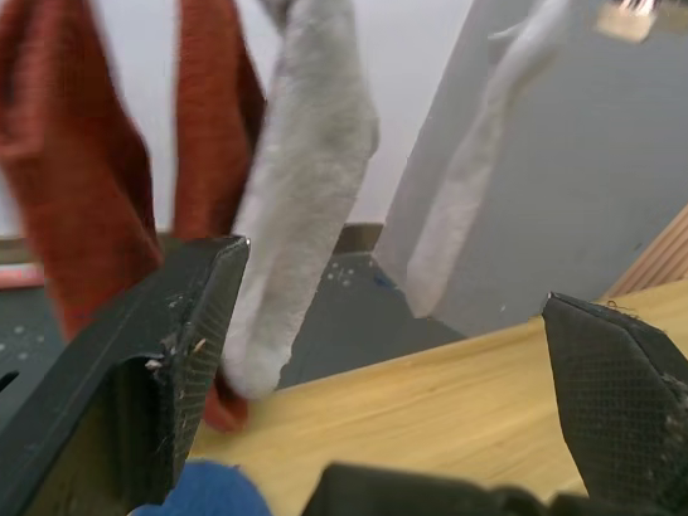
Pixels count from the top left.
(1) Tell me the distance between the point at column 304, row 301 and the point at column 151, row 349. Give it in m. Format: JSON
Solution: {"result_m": 0.184}
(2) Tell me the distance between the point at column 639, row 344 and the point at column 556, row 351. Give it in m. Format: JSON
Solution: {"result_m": 0.026}
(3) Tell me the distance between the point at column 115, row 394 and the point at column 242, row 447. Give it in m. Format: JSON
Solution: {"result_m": 0.244}
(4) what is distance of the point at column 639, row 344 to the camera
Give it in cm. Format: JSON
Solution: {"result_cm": 7.4}
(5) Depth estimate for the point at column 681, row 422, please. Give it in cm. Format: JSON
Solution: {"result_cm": 6.3}
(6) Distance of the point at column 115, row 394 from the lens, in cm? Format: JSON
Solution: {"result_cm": 6.2}
